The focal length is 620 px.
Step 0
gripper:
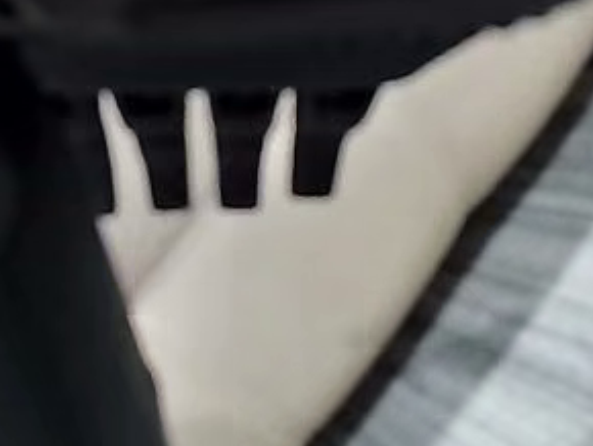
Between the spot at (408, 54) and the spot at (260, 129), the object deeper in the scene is the spot at (260, 129).
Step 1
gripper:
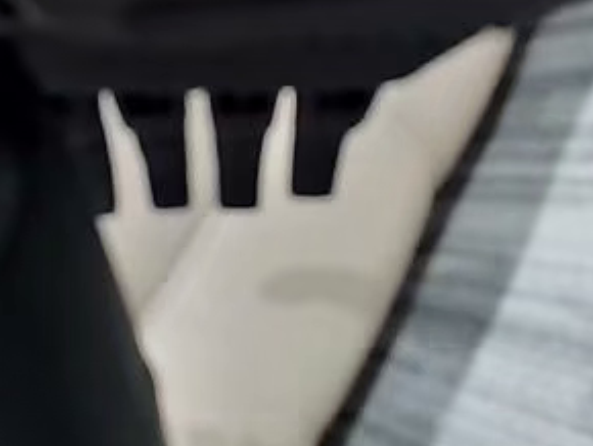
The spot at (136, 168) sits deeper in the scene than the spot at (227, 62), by 0.256 meters.
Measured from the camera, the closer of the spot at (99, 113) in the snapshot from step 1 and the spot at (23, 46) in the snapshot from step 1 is the spot at (23, 46) in the snapshot from step 1.
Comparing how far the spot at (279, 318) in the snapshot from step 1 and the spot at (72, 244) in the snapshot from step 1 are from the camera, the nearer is the spot at (72, 244) in the snapshot from step 1.
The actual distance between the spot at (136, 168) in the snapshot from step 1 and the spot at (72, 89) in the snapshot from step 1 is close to 0.261 meters.
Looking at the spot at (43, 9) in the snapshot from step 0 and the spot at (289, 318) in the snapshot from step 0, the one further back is the spot at (289, 318) in the snapshot from step 0.
